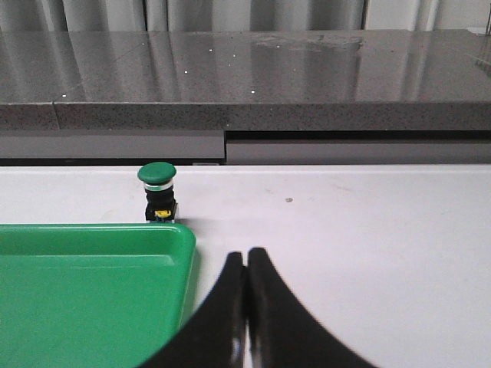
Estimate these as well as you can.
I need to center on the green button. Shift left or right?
left
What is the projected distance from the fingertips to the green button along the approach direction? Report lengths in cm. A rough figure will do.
26
